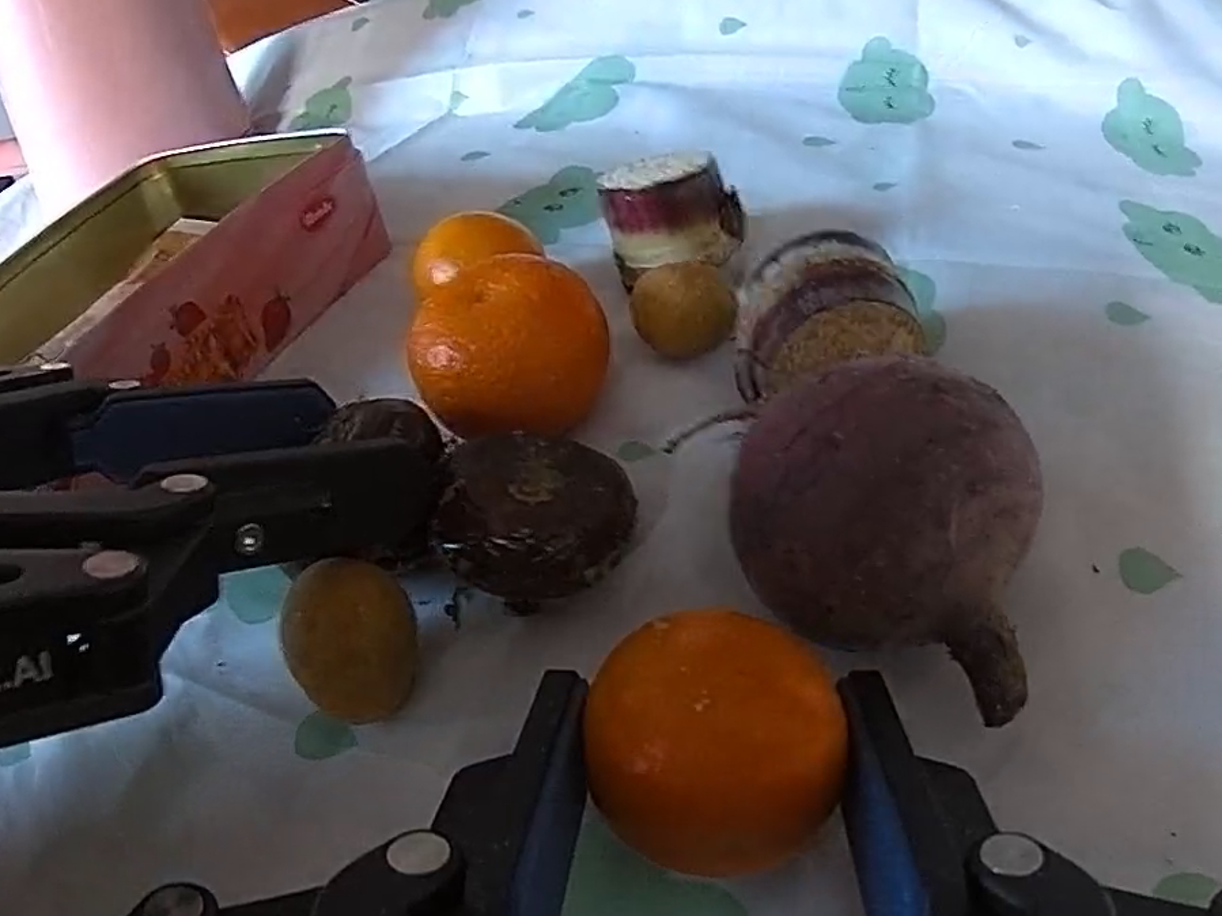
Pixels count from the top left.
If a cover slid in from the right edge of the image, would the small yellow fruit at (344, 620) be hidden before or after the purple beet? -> After.
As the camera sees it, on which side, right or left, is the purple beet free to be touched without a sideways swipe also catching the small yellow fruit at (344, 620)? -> Right.
